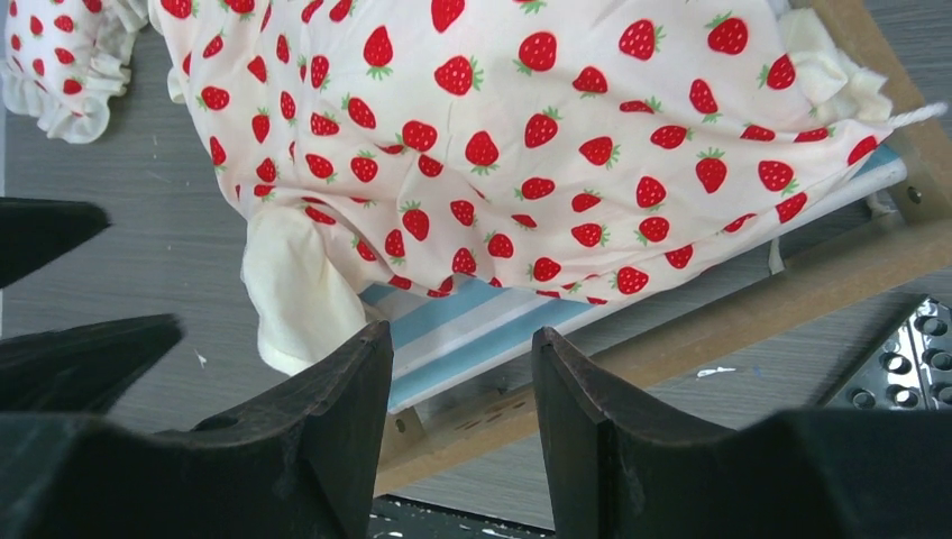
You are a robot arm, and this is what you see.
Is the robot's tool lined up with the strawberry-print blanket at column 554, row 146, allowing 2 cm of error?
Nope.
